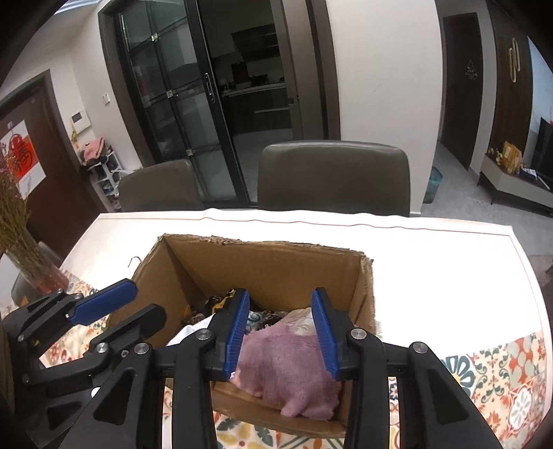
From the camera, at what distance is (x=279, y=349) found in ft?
0.52

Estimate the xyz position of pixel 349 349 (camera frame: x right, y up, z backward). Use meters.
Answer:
(0.027, -0.042, -0.070)

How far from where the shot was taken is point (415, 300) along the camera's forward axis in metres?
0.27

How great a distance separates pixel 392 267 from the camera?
0.32m

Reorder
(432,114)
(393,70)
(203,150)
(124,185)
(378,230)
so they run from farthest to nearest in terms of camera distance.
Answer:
(203,150)
(432,114)
(393,70)
(124,185)
(378,230)

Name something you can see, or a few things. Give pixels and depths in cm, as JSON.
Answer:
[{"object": "open brown cardboard box", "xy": [277, 263], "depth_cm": 20.8}, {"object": "fuzzy mauve-pink towel", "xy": [287, 373], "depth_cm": 14.5}]

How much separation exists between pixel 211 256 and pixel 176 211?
387mm

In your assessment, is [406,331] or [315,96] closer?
[406,331]

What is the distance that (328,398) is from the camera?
0.467ft

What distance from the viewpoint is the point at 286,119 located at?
2765mm

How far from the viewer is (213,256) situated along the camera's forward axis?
0.752 feet

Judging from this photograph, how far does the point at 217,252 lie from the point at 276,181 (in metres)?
0.33

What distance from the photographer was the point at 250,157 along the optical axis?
8.083 ft

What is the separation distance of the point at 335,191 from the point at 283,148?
15.9 centimetres

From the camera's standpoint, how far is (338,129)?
1.03 meters

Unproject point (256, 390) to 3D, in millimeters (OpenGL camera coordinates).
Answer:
(-25, -161, -183)

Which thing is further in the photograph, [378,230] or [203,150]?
[203,150]

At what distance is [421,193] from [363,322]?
1384mm
